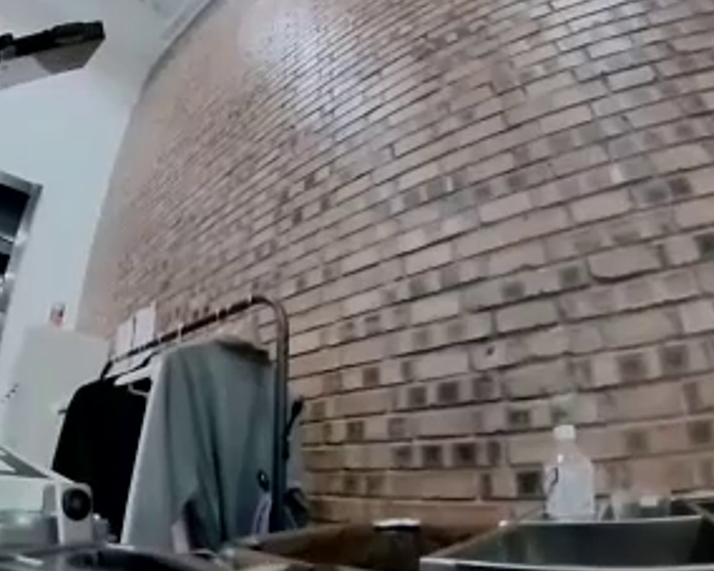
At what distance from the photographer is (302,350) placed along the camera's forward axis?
0.990 m

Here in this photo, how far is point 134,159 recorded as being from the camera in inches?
107.17

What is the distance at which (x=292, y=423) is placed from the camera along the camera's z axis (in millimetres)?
651

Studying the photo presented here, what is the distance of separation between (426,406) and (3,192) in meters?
3.535

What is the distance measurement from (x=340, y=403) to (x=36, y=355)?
1725 mm

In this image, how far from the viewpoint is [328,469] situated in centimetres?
80.6

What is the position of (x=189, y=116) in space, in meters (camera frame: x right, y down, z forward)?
(-1.000, -1.089, 2.239)

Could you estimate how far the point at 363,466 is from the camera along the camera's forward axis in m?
0.761

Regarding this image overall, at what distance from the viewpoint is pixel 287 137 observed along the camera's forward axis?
55.92 inches

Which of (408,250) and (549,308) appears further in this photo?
(408,250)

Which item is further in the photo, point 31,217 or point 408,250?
point 31,217

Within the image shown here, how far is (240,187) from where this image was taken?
1.500 meters

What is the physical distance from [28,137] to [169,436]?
143.07 inches

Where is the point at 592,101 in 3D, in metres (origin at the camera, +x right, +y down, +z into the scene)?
(0.515, -0.424, 0.785)

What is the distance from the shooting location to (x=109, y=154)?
3.173 meters

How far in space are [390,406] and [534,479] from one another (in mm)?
325

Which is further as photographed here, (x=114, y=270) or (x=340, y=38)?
(x=114, y=270)

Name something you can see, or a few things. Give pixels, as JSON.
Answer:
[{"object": "brick wall", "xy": [637, 116]}]
